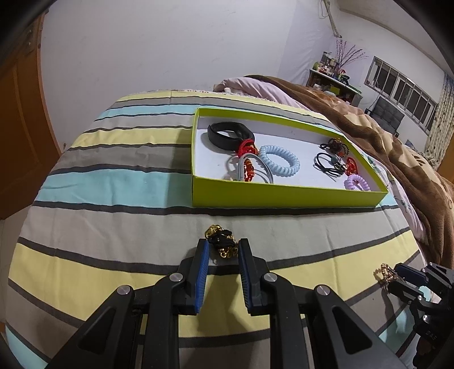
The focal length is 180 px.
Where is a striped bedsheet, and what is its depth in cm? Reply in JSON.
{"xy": [112, 218], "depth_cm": 12.9}
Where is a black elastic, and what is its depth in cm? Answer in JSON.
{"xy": [230, 144], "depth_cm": 20.2}
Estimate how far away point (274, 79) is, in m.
0.621
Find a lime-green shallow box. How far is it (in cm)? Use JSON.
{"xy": [309, 188], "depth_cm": 14.4}
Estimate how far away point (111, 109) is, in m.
0.273
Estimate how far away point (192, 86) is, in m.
1.130
